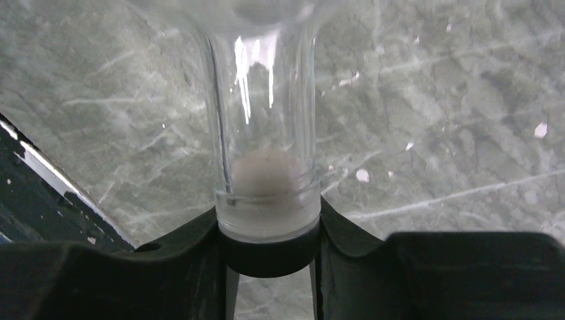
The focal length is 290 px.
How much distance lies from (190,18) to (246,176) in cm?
8.5

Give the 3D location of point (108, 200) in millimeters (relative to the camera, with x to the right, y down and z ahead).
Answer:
(-103, 24, 166)

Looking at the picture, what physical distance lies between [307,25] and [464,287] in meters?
0.127

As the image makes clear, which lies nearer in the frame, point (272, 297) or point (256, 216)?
point (256, 216)

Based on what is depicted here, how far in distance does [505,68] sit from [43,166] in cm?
24.6

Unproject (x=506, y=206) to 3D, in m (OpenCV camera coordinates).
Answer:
(0.127, 0.028, 0.166)

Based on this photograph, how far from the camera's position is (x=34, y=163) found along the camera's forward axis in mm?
157

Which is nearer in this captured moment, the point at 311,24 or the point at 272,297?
the point at 311,24

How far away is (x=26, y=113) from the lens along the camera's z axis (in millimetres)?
148

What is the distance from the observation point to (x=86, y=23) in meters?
0.133

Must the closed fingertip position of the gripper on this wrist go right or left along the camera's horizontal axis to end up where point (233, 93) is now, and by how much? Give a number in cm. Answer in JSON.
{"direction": "left", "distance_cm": 2.0}

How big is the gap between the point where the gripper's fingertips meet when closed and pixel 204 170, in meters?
0.043

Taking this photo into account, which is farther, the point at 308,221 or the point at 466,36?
the point at 466,36

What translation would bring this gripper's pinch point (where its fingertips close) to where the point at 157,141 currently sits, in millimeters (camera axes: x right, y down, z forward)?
(-63, -28, 4)

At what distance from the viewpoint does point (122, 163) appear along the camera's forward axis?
0.158 metres

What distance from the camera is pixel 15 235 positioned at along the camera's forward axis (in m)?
0.173

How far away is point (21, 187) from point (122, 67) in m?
0.095

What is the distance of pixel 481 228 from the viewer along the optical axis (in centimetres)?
17.1

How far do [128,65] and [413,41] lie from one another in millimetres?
137

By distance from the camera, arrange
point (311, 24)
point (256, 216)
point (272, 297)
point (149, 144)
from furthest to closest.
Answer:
point (272, 297) > point (149, 144) > point (311, 24) > point (256, 216)

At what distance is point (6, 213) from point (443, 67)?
0.831 feet

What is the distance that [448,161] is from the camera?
156 millimetres

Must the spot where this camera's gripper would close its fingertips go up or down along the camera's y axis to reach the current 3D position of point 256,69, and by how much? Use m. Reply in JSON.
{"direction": "up", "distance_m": 0.060}

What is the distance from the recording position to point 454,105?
0.145m

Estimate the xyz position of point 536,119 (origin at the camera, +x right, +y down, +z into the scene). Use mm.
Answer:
(128, -20, 148)

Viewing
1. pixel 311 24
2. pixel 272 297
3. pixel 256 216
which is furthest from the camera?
pixel 272 297

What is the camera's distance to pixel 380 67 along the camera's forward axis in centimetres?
13.9
